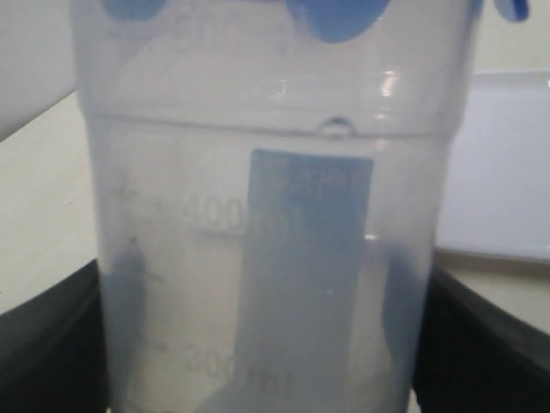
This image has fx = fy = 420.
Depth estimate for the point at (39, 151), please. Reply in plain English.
From where the picture was taken, the point at (39, 151) is about 39.1 centimeters away.

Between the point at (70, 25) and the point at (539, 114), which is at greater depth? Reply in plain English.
Comparing the point at (70, 25) with the point at (539, 114), the object at greater depth is the point at (70, 25).

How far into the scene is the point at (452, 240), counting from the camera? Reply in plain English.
The range from the camera to the point at (452, 240) is 21.1 centimeters.

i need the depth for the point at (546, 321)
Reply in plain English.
The range from the camera to the point at (546, 321) is 17.3 centimeters.

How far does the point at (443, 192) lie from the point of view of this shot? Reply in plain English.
In this image, the depth of the point at (443, 192) is roughly 24.6 centimeters.

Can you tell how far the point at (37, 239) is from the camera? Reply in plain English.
Measured from the camera, the point at (37, 239) is 28.6 centimeters away.

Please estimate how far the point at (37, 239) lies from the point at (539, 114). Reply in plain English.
The point at (539, 114) lies at a distance from the point at (37, 239) of about 34.3 centimeters.

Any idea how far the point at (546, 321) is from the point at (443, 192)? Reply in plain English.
From the point at (546, 321) to the point at (443, 192) it is 9.0 centimeters.

